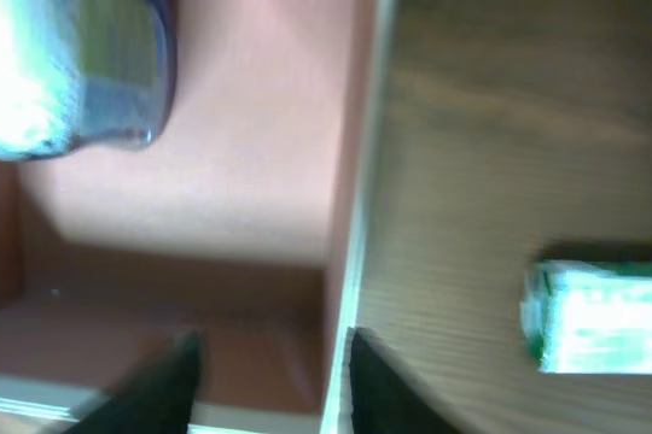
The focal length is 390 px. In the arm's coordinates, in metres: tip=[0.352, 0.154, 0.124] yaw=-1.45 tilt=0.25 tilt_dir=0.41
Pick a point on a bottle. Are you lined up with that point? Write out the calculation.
Bottle: pixel (68, 72)
Going straight down, the gripper lands at: (287, 231)
Error right in the image: about -0.063 m
Error up in the image: about 0.072 m
Image right, in the arm's axes = (cos(yaw), sin(yaw)) = (cos(-1.45), sin(-1.45)) = (0.121, -0.993)
Image up, in the arm's axes = (-sin(yaw), cos(yaw)) = (0.993, 0.121)
Move = error right * image right + error up * image up = -0.063 * (0.121, -0.993) + 0.072 * (0.993, 0.121) = (0.064, 0.071) m
Goal = tip + move = (0.352, 0.154) + (0.064, 0.071) = (0.416, 0.225) m
Length of the move = sqrt(0.064^2 + 0.071^2) = 0.096 m
Lined up (within 0.02 m)? 0.096 >= 0.02, so no
